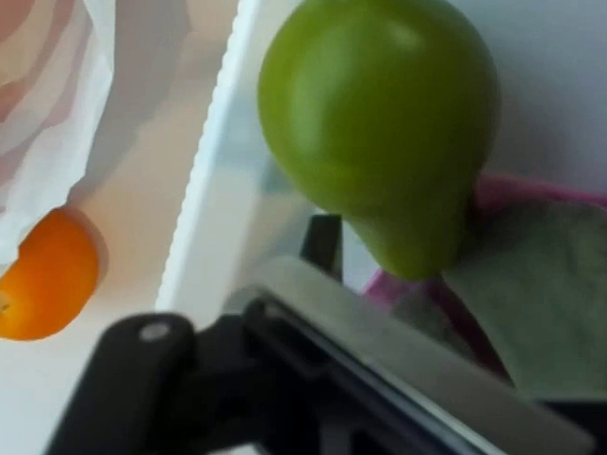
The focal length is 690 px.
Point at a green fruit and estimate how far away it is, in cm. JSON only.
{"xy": [378, 76], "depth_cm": 17.2}
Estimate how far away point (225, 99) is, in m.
0.233
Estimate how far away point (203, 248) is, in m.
0.245
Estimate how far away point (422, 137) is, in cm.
17.7
